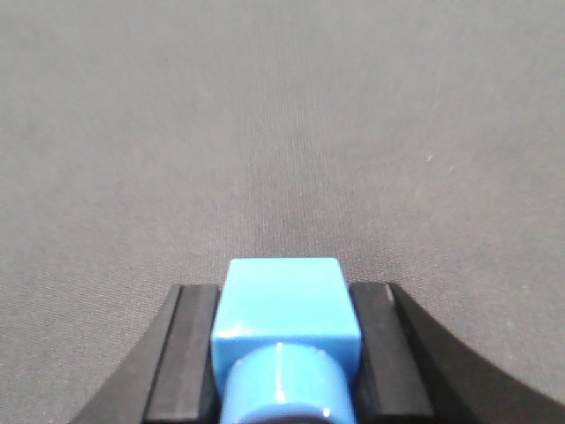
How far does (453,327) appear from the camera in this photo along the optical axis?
9.47 inches

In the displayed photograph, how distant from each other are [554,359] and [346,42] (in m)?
0.28

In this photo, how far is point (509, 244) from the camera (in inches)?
10.36

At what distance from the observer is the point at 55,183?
1.084 feet

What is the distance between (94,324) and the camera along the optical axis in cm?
26.3

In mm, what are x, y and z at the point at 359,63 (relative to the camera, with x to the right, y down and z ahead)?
(66, -113, 366)

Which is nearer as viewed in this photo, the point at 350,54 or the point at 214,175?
the point at 214,175

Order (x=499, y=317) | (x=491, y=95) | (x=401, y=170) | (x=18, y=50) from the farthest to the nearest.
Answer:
1. (x=18, y=50)
2. (x=491, y=95)
3. (x=401, y=170)
4. (x=499, y=317)

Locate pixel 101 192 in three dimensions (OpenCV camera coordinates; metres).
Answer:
(-0.131, -0.004, 0.320)

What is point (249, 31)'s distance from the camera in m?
0.41

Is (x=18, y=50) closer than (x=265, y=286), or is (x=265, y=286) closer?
(x=265, y=286)

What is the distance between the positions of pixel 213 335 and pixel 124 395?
1.8cm

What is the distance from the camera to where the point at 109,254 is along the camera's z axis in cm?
29.0

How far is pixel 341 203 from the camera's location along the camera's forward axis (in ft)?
0.96

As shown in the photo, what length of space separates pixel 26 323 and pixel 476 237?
0.917ft

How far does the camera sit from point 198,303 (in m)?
0.10

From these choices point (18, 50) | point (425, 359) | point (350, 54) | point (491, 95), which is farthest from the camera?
point (18, 50)

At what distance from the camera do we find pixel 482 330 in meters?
0.24

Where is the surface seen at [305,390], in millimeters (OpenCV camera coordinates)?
(4, 32, 73)

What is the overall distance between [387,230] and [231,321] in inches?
8.10

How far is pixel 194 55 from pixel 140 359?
1.172 ft

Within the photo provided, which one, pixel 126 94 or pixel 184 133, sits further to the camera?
pixel 126 94
